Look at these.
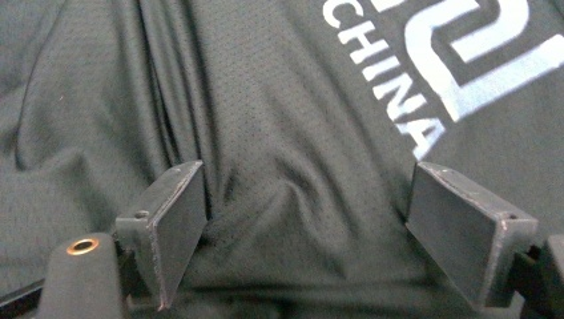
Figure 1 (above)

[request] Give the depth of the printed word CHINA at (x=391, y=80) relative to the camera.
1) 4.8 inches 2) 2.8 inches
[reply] 1) 4.8 inches
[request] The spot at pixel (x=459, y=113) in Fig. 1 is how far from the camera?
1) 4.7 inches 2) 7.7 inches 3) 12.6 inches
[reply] 1) 4.7 inches
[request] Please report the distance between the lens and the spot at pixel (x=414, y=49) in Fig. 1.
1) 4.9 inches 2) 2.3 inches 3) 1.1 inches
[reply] 1) 4.9 inches
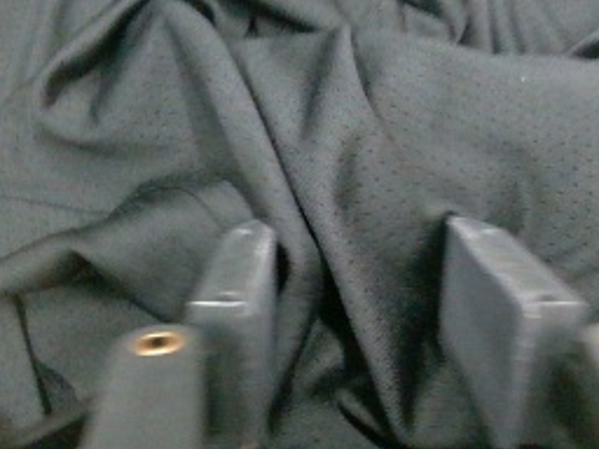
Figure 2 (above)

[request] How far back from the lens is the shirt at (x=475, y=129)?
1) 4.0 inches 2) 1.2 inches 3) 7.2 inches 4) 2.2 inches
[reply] 1) 4.0 inches
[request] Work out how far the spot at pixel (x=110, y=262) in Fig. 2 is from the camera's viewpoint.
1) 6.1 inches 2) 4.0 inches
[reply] 2) 4.0 inches
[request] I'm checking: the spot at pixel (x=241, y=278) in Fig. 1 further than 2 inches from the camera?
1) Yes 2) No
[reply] 1) Yes
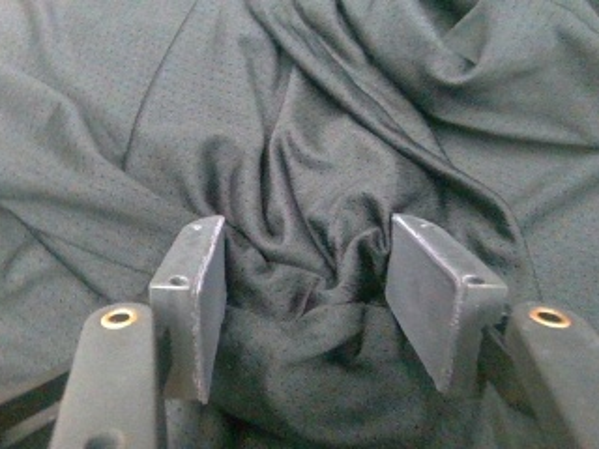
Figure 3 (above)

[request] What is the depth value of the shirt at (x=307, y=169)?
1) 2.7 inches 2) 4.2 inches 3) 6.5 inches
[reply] 2) 4.2 inches
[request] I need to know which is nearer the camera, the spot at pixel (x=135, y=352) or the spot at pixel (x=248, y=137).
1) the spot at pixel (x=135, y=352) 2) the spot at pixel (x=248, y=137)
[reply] 1) the spot at pixel (x=135, y=352)
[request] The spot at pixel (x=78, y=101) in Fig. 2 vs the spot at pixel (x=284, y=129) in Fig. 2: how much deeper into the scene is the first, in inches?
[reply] 0.9 inches
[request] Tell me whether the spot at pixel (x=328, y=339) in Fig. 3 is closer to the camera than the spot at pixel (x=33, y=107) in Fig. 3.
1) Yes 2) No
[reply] 1) Yes
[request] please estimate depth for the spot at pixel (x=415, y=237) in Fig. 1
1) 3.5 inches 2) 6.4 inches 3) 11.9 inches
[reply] 1) 3.5 inches
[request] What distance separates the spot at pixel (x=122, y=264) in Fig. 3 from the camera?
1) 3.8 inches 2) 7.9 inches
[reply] 1) 3.8 inches
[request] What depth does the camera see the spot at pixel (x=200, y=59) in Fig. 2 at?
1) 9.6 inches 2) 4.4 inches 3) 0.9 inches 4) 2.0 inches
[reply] 2) 4.4 inches
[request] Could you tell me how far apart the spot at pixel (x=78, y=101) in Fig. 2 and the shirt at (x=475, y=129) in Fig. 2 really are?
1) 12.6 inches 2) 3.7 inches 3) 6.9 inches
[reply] 2) 3.7 inches
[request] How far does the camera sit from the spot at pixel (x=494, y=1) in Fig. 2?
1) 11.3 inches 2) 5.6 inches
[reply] 2) 5.6 inches
